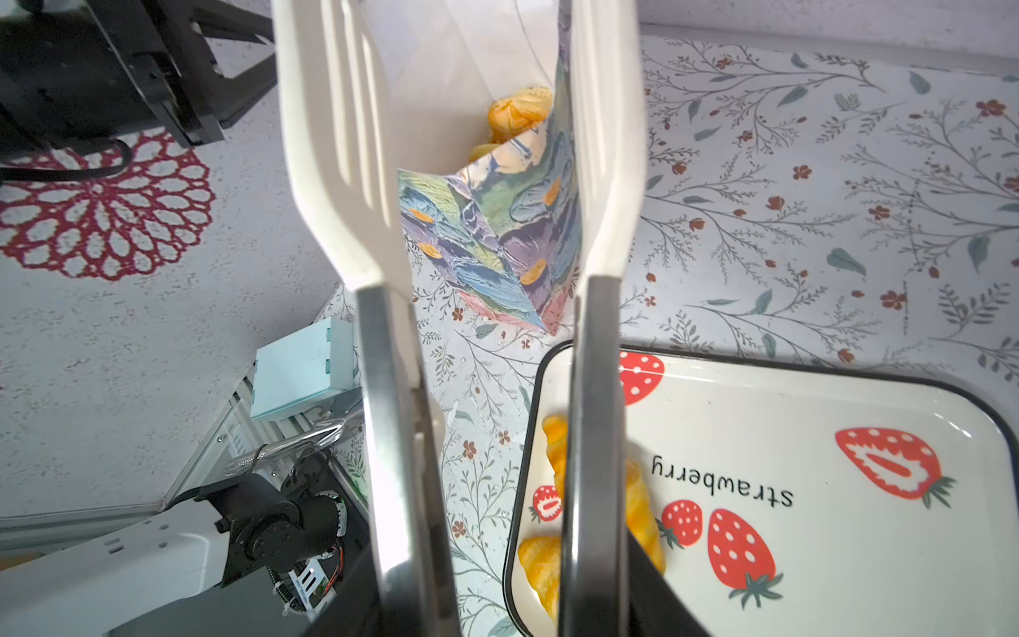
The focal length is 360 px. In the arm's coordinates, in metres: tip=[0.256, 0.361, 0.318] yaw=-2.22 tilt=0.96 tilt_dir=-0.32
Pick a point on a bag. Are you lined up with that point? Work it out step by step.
Bag: pixel (497, 221)
Going straight down, the gripper lands at: (502, 513)
Gap right in the picture ~ -0.034 m
Gap up in the picture ~ 0.146 m
Picture right, in the arm's axes = (cos(yaw), sin(yaw)) = (cos(-2.22), sin(-2.22)) = (-0.605, -0.797)
Picture up, in the arm's axes = (-sin(yaw), cos(yaw)) = (0.797, -0.605)
Move = gap right * picture right + gap up * picture up = -0.034 * (-0.605, -0.797) + 0.146 * (0.797, -0.605) = (0.137, -0.061) m
New position = tip + move = (0.256, 0.361) + (0.137, -0.061) = (0.393, 0.300) m
Length of the move = sqrt(0.137**2 + (-0.061)**2) = 0.150 m
Lined up (within 0.02 m)? 0.150 >= 0.02, so no
